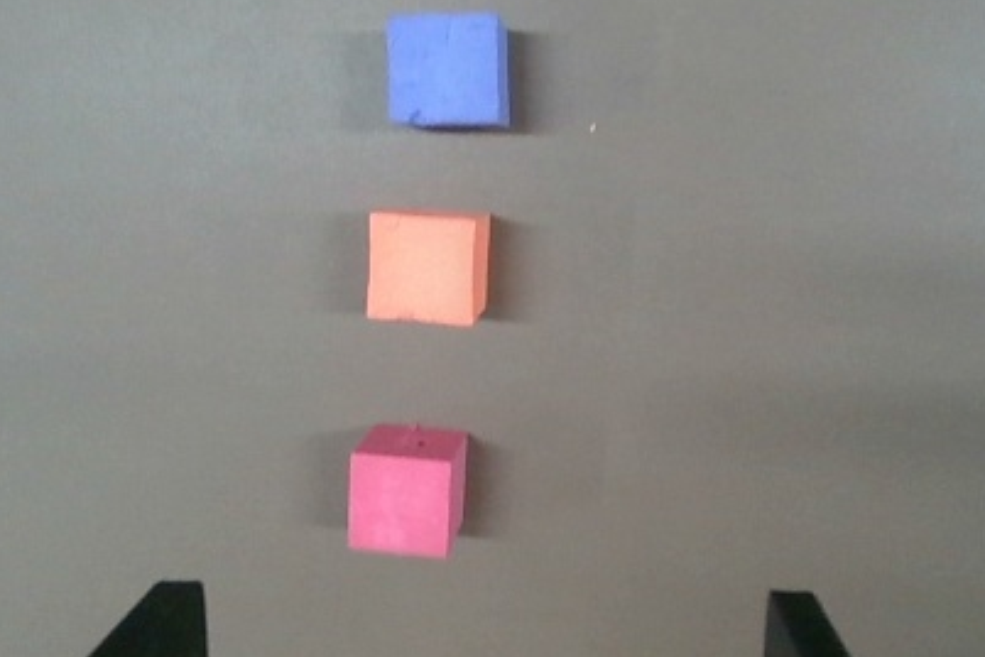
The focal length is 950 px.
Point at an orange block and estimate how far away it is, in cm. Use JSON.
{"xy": [427, 256], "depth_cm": 53.0}
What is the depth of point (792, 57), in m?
0.561
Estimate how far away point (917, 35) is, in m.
0.555
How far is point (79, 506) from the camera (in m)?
0.629
